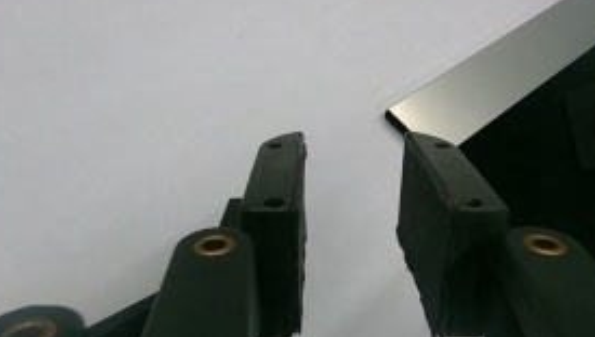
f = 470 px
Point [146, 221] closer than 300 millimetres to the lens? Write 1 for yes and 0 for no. 1
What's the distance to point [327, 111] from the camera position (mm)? about 186 millimetres
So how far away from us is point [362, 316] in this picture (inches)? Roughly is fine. about 6 inches
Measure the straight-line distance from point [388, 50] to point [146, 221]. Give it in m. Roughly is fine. about 0.12 metres
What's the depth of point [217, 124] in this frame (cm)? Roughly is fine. about 18 centimetres
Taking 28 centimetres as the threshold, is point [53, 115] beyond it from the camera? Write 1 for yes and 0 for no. 0
